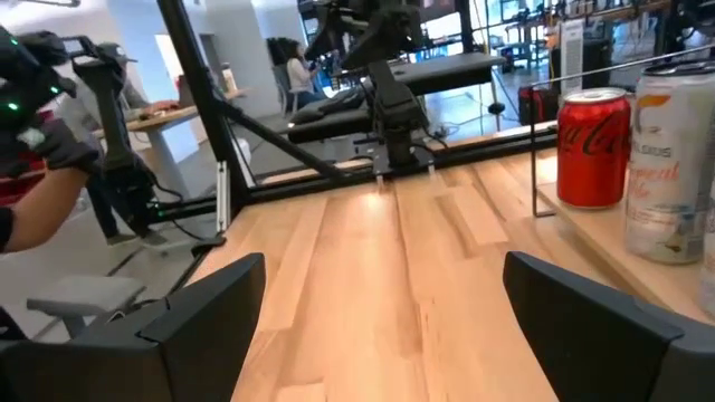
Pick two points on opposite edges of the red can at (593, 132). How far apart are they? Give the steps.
Real size ≈ 12.5 cm
Opposite edges: (592, 207), (595, 88)
Size in the image = √((595 - 592)² + (207 - 88)²) = 119 px
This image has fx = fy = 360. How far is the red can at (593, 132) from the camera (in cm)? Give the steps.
Distance from the camera = focal length × real size / size in the image = 360 × 12.5 / 119 = 37.8 cm
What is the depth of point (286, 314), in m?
0.424
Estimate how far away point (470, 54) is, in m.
1.370
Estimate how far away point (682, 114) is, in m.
0.254
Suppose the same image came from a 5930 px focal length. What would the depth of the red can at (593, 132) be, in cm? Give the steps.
Distance from the camera = focal length × real size / size in the image = 5930 × 12.5 / 119 = 622.9 cm
